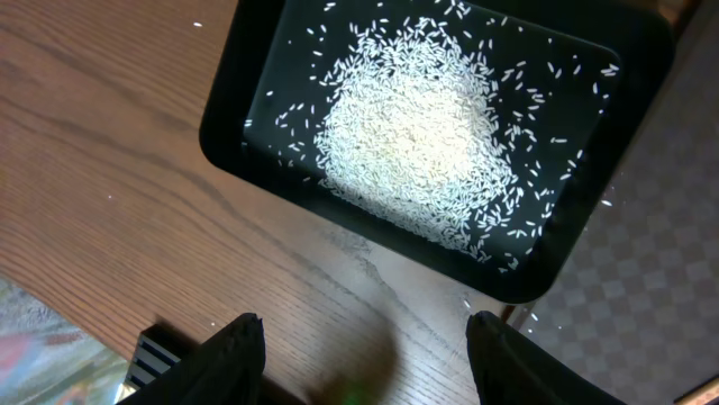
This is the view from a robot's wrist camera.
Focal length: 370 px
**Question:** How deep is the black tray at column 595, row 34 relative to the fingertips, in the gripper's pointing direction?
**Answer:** 19cm

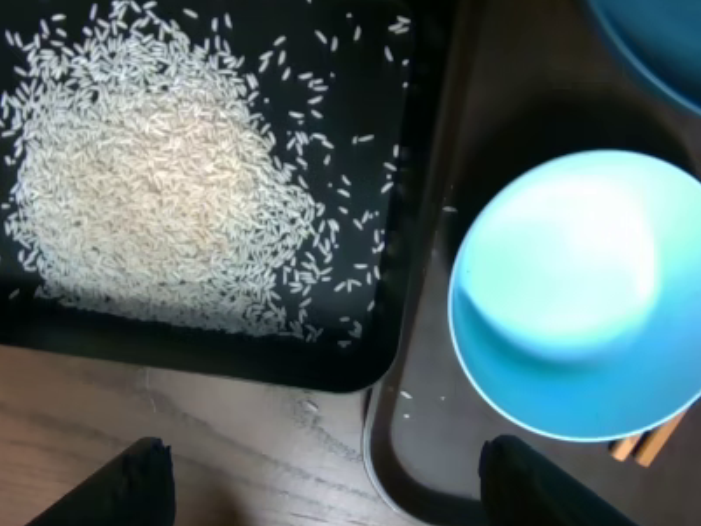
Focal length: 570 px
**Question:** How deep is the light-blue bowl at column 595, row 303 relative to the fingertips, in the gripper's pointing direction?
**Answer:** 17cm

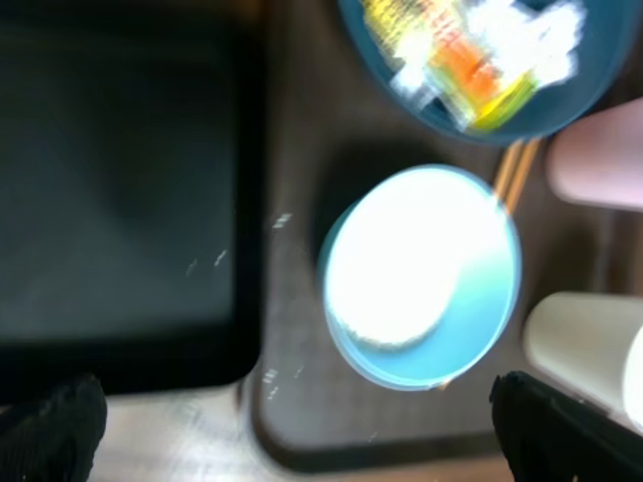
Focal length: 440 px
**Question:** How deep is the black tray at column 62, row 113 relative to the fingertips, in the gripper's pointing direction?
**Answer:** 15cm

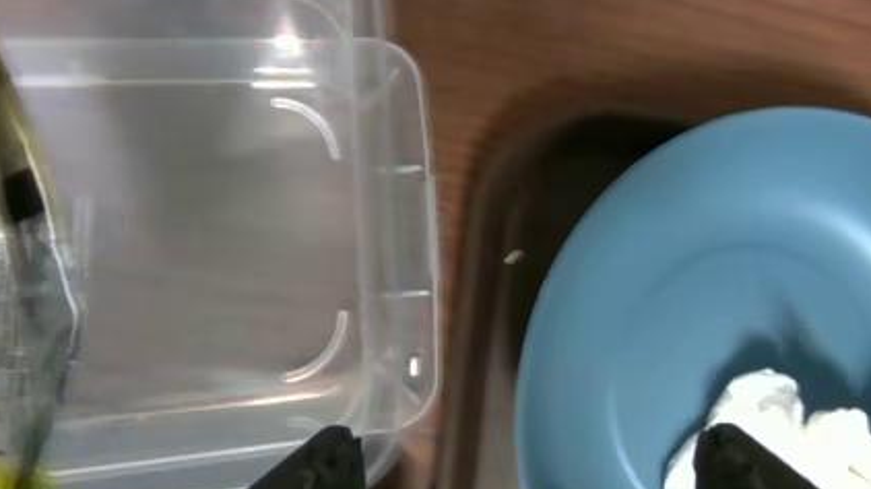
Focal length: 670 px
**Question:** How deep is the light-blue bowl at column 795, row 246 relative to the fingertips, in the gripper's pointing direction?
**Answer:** 16cm

